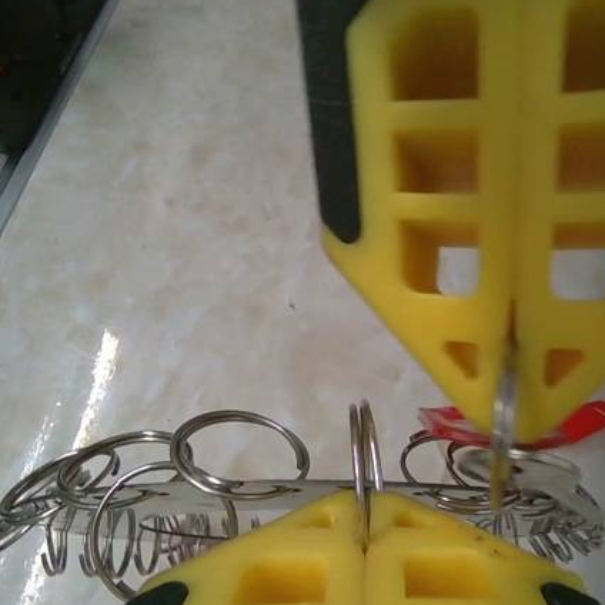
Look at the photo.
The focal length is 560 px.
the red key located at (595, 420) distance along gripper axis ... 18 cm.
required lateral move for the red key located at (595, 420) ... Right.
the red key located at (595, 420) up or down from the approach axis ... Down.
